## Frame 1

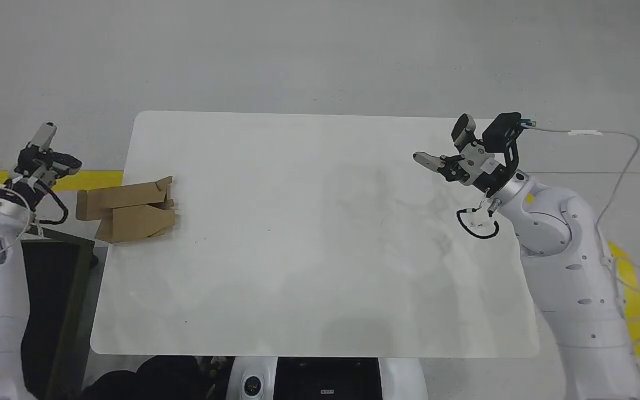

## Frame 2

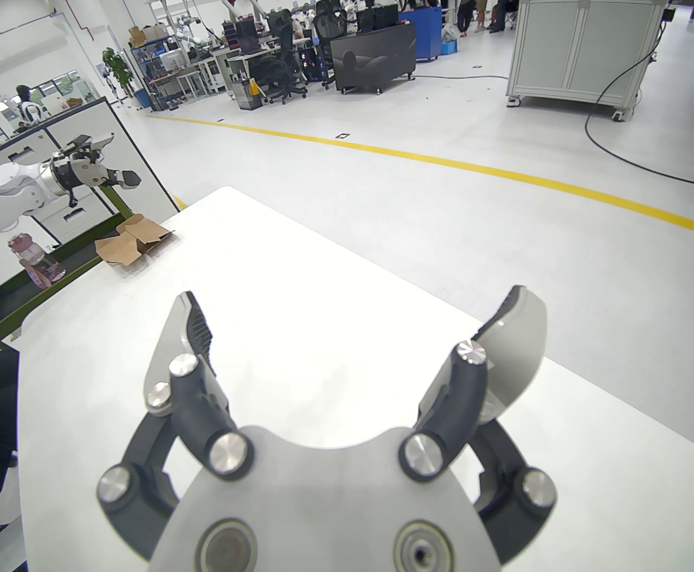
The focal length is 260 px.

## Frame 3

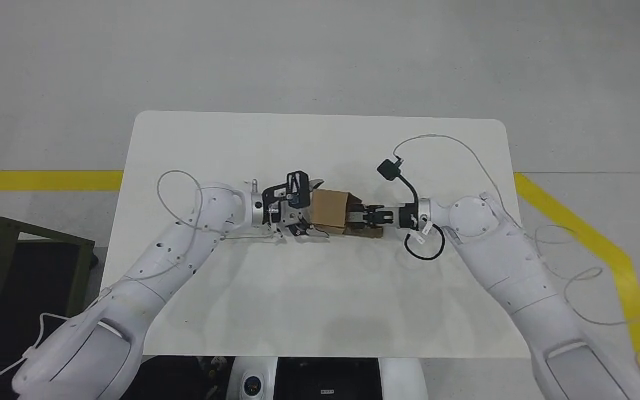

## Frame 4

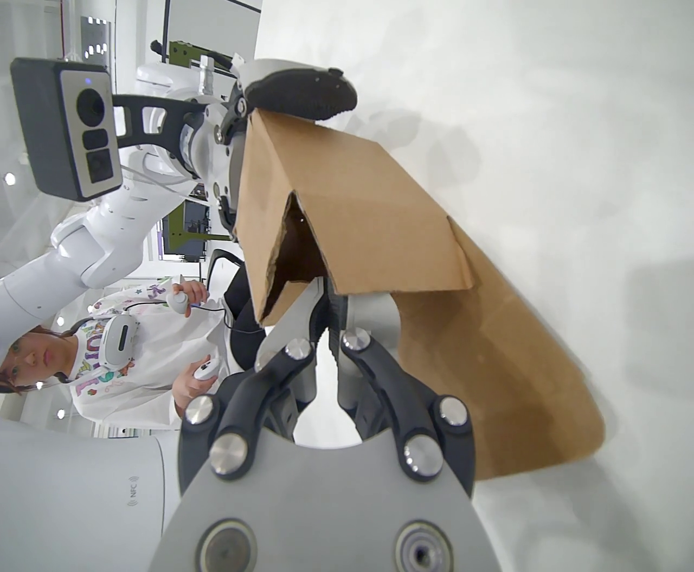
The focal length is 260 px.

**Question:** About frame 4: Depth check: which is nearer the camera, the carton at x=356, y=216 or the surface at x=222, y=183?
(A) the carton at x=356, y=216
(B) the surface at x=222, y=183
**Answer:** (A)

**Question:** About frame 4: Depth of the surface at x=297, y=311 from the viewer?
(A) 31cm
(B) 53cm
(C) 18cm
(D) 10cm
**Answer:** (D)

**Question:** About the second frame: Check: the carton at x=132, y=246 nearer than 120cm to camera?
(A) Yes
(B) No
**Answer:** (A)

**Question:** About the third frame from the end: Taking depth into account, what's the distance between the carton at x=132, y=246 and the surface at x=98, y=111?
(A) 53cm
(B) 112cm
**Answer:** (B)

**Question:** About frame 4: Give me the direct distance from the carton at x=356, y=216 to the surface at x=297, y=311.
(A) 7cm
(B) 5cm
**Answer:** (B)

